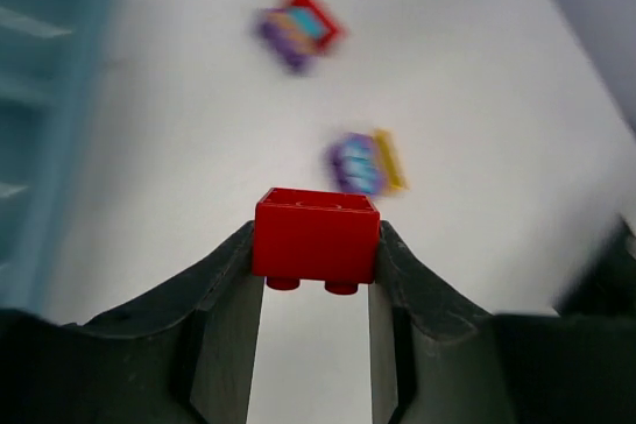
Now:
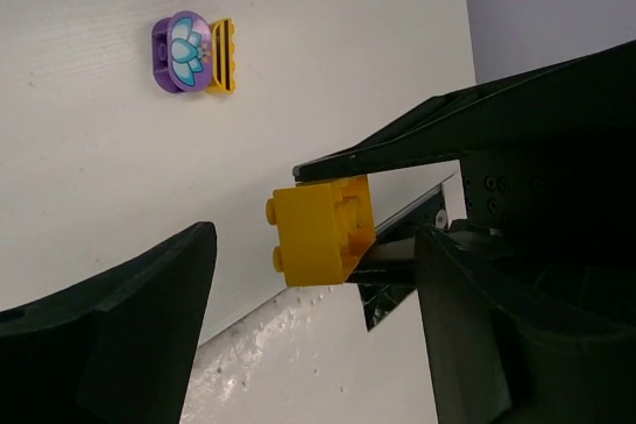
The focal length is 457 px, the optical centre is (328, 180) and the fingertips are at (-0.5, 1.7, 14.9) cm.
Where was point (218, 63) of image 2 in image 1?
[388, 166]
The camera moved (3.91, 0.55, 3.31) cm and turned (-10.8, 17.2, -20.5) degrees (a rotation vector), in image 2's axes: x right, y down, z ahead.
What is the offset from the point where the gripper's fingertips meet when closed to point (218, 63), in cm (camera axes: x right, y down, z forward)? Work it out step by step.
Same point in image 1: (388, 166)
Lens distortion: small
With the camera's turn undone = (388, 166) rotated by (10.8, -17.2, 20.5) degrees = (269, 77)
Shift in x = 269 - 218 = 51 px
Pixels from centre = 269 - 328 = -59 px
Depth = (focal length * move right - pixels from centre * move ahead) / shift = (457 * 3.91 - (-59) * 3.31) / 51 = (1786.87 - (-195.29)) / 51 = 1982.16 / 51 = 38.9 cm
Right of the camera = (x - centre x) * depth / focal length = (218 - 328) * 38.9 / 457 = -9.4 cm
Down from the camera = (y - centre y) * depth / focal length = (63 - 180) * 38.9 / 457 = -10.0 cm
Offset = (right, down, depth) - fingertips = (-9.4, -10.0, 38.9) - (-0.5, 1.7, 14.9) = (-8.9, -11.7, 24.0) cm
Would the fingertips close on that exact spot? no
